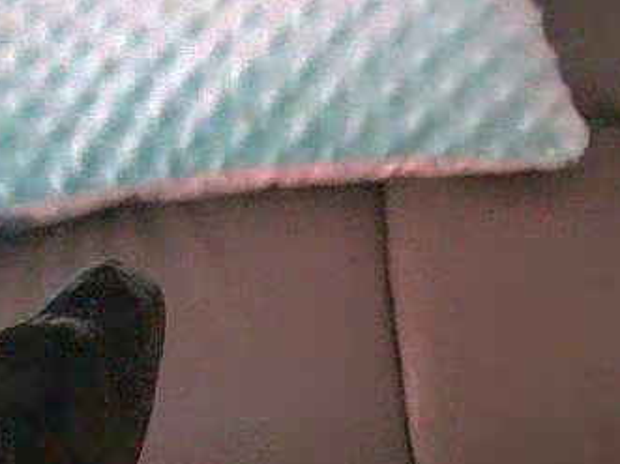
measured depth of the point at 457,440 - 13.0 inches
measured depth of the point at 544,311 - 13.0 inches
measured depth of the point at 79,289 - 3.6 inches
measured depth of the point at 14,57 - 13.9 inches
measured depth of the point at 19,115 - 13.8 inches
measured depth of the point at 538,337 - 12.9 inches
